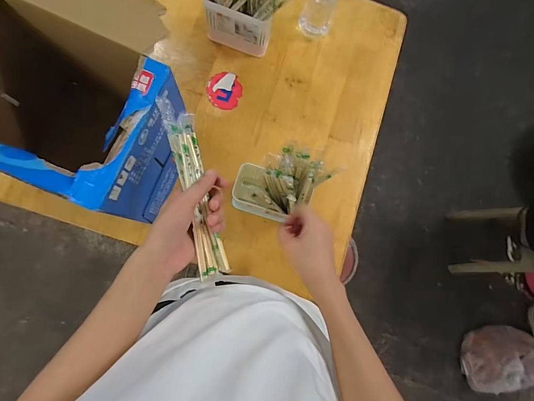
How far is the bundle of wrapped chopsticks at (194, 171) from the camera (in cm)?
43.0
